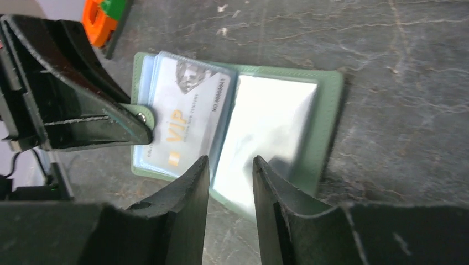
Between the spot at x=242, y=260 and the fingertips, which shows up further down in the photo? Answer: The spot at x=242, y=260
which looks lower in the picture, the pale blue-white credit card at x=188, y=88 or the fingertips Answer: The fingertips
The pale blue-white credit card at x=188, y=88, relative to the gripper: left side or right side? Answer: Left
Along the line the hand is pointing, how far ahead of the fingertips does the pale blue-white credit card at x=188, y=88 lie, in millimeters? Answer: 58 millimeters
